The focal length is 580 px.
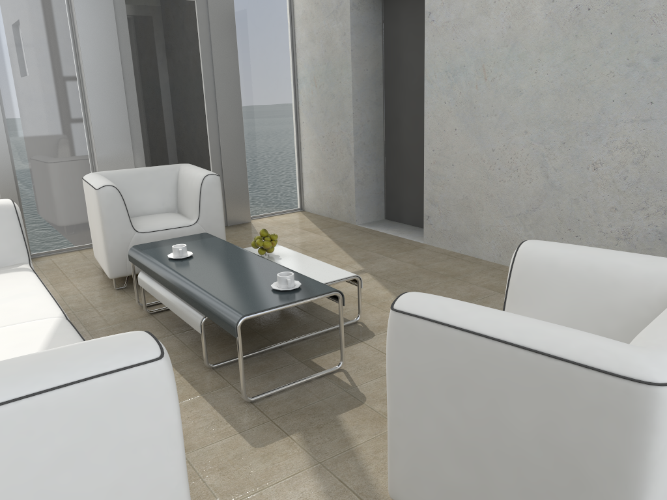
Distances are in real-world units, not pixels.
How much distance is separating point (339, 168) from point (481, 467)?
4.23 m

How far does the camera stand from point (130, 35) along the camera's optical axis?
15.4 feet

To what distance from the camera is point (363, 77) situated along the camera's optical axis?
5087mm

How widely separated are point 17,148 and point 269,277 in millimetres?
2915

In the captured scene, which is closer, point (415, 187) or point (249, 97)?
point (415, 187)

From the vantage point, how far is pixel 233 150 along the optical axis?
17.7 ft

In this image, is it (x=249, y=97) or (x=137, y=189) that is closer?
(x=137, y=189)

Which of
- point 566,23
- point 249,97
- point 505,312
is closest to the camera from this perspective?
point 505,312

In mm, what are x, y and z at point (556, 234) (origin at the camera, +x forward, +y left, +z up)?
(3637, -1405, 100)

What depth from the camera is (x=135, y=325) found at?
10.6 feet

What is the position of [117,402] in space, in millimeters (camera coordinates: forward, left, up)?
(1234, 461, -326)

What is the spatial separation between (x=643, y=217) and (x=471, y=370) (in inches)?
91.4

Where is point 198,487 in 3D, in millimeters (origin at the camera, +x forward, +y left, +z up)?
(1883, 438, -774)

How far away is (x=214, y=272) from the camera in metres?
2.82

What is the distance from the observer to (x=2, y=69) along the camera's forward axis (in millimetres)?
4315

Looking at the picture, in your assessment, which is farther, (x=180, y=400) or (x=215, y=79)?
(x=215, y=79)

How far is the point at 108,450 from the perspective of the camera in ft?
4.08

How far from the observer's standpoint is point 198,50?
16.6ft

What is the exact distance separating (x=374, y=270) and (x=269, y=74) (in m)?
2.57

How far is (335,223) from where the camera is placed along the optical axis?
5.46 meters

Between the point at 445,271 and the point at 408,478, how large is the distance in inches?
97.3

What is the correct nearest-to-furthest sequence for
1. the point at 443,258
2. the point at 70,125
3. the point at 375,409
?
the point at 375,409 < the point at 443,258 < the point at 70,125

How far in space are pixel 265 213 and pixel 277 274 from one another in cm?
337
